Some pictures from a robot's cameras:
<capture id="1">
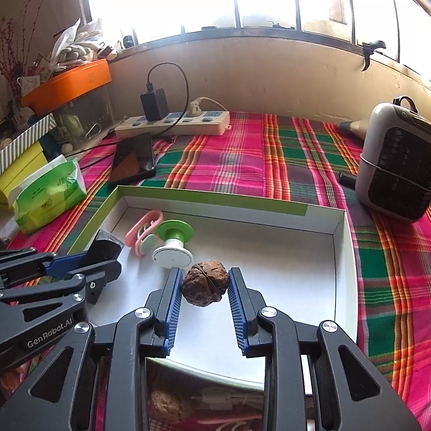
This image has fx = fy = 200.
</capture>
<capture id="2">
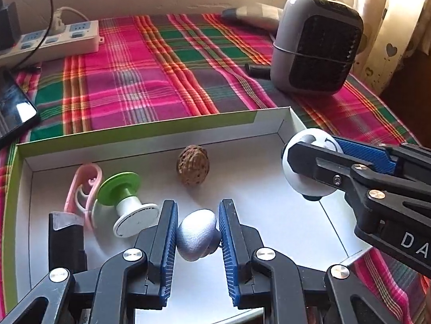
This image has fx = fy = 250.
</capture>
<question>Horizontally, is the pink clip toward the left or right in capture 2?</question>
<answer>left</answer>
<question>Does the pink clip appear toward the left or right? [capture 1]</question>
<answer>left</answer>
